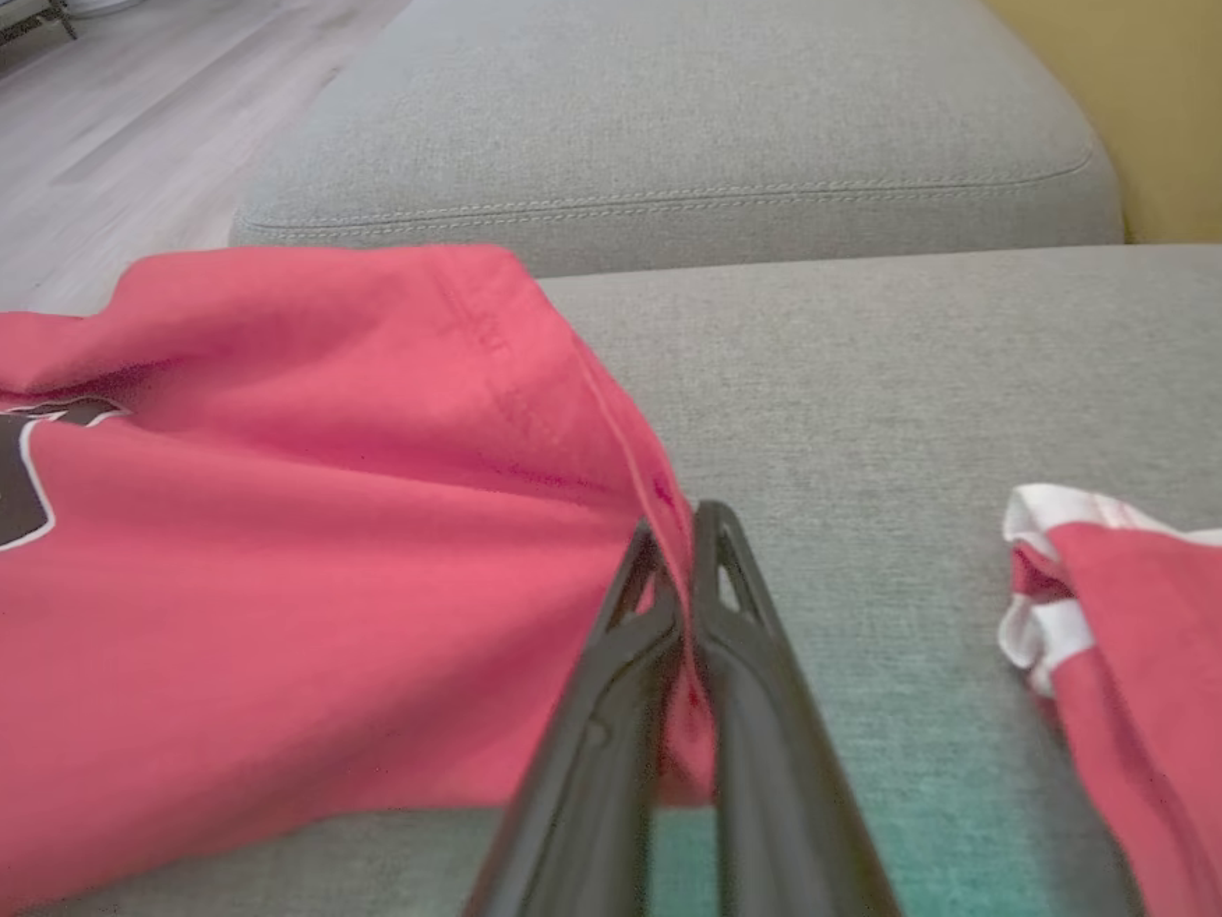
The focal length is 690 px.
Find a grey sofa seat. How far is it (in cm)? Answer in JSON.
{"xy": [699, 88], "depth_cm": 40.7}
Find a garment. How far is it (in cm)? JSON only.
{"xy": [209, 528], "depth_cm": 14.2}
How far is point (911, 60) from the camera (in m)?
0.426
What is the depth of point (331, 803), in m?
0.116
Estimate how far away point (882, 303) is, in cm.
23.5
